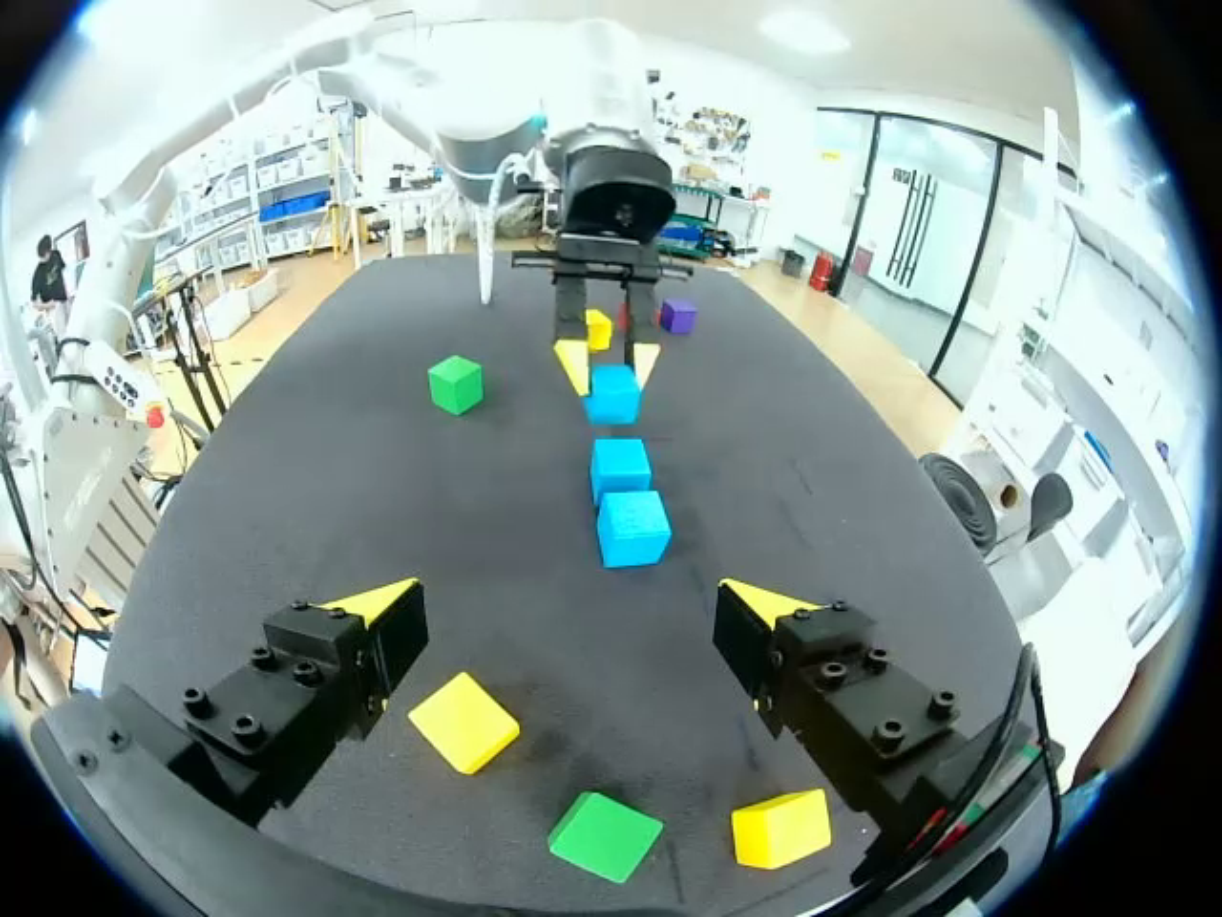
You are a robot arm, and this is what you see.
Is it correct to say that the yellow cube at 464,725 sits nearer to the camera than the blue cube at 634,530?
yes

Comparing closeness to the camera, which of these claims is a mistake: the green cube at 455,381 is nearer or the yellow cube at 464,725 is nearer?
the green cube is nearer

